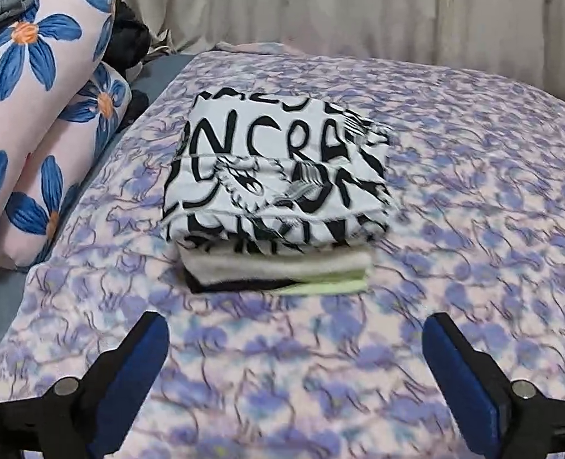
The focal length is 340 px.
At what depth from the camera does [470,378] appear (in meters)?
0.078

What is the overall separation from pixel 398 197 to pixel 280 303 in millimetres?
284

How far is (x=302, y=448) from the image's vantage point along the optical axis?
1.054 ft

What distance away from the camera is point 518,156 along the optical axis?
2.133 feet

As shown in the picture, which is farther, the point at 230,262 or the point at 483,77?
the point at 483,77

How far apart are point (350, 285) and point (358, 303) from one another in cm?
2.7

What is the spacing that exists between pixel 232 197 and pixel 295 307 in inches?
6.66

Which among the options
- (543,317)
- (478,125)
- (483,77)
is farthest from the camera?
(483,77)

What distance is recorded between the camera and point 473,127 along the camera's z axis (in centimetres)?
72.7

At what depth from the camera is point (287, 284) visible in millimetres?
473

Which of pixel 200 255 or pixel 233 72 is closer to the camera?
pixel 200 255

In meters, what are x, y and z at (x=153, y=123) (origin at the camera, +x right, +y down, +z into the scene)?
(-0.320, -0.260, 0.780)

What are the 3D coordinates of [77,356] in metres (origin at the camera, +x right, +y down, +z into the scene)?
(-0.285, 0.176, 0.393)

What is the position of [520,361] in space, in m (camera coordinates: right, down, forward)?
(0.324, 0.184, 0.363)

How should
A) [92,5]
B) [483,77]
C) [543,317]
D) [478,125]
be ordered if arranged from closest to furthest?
[543,317]
[92,5]
[478,125]
[483,77]

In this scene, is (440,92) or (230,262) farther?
(440,92)

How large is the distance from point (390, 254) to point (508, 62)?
1.112 m

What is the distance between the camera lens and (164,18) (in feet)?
3.351

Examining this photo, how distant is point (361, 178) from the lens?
44.0 centimetres

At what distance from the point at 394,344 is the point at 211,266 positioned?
0.254 metres

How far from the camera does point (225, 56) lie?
3.505 ft

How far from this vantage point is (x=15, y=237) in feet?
1.525

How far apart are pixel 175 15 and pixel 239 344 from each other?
1143 millimetres
